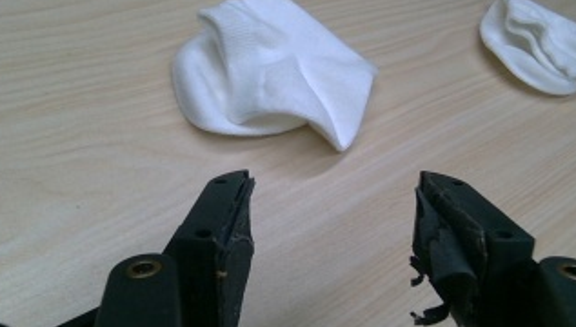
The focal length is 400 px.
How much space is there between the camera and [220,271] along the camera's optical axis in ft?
0.240

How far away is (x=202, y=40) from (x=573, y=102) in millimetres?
243

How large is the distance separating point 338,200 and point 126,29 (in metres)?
0.141

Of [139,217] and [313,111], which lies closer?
[139,217]

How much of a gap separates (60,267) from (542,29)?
1.048 feet

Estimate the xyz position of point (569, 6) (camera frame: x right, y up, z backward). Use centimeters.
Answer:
(26.1, 14.6, -36.3)

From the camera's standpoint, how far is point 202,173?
0.535 feet

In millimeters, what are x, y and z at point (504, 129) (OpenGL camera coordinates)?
(125, 19, -225)

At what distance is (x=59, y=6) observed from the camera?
20.8 cm

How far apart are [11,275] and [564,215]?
0.236m

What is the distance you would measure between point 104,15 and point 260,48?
0.291 feet

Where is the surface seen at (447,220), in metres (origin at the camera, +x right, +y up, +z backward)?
(0.036, -0.013, -0.086)

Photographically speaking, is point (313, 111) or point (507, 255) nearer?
point (507, 255)

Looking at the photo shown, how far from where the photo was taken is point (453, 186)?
0.302 feet

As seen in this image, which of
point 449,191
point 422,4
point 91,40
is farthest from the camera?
point 422,4

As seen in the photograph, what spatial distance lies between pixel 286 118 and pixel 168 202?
0.064 metres

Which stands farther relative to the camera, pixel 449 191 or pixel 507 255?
pixel 449 191

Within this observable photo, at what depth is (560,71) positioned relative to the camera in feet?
0.880

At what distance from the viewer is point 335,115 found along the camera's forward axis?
187 mm

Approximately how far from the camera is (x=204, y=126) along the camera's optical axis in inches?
6.81

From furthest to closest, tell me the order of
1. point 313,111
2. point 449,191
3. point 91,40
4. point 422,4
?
1. point 422,4
2. point 91,40
3. point 313,111
4. point 449,191

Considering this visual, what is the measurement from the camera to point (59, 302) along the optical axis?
12.2 cm

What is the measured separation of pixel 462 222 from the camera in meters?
0.080
